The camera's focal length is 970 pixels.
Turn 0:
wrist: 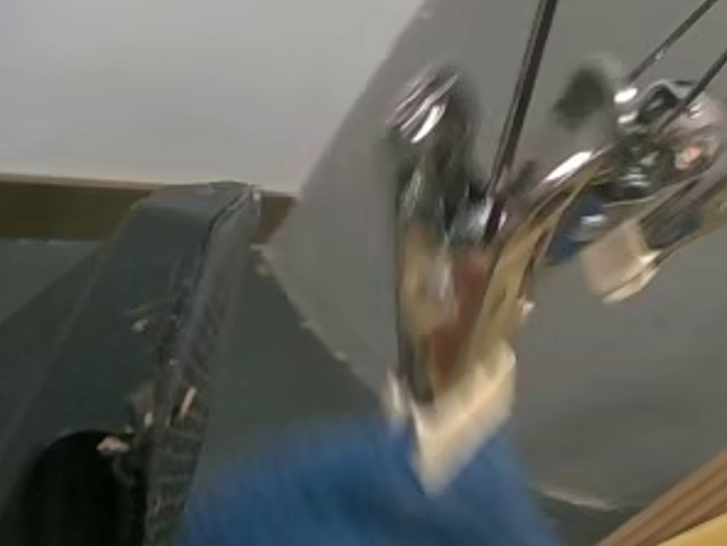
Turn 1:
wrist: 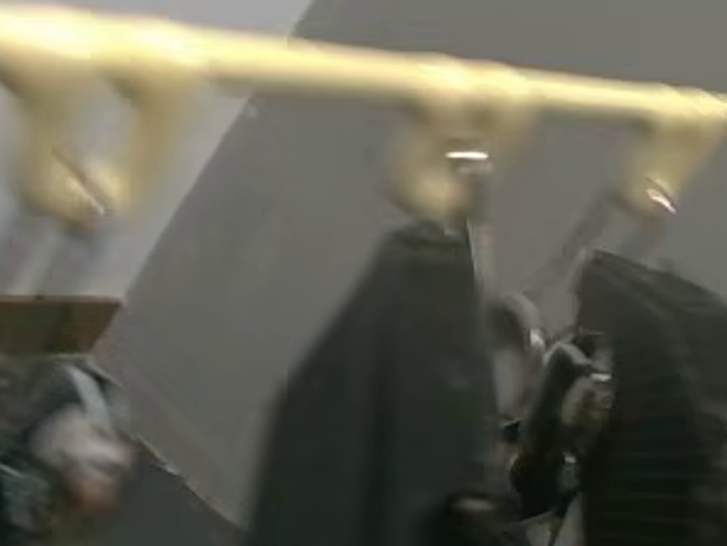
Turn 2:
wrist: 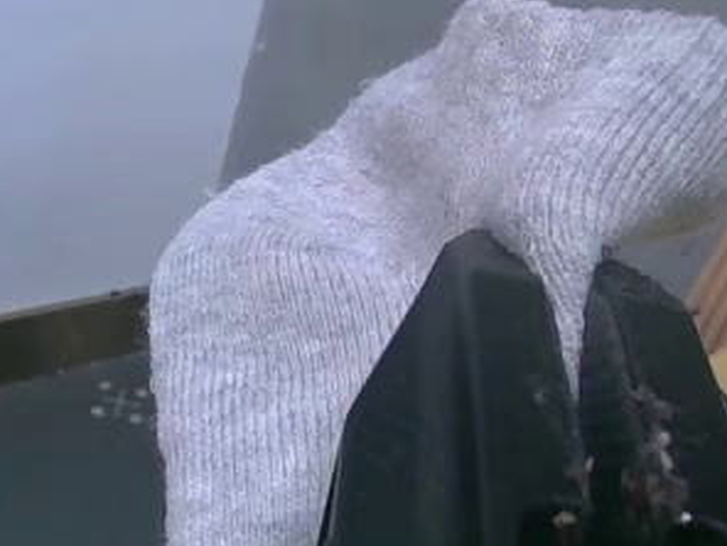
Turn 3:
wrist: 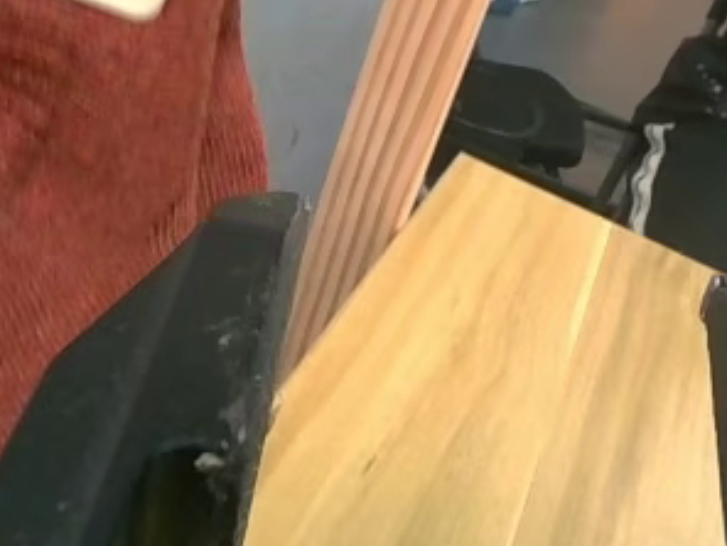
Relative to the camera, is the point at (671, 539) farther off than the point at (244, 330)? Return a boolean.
true
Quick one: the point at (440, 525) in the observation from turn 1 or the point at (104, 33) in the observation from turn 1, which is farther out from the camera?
the point at (104, 33) in the observation from turn 1
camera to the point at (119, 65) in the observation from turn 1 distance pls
88 mm
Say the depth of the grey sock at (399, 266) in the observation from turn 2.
114 mm
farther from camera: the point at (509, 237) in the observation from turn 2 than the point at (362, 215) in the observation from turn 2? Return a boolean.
false
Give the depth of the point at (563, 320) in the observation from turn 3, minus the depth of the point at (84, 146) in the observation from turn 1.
310 mm
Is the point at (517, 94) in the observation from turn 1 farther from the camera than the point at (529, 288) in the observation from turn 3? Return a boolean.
false
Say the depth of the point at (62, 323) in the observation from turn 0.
74 mm
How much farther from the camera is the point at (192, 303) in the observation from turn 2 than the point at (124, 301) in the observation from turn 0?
38 mm
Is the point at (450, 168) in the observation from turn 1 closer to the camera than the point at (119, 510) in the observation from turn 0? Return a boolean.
false
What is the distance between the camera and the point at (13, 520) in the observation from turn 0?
62 mm
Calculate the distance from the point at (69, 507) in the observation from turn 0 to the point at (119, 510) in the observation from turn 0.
4 mm
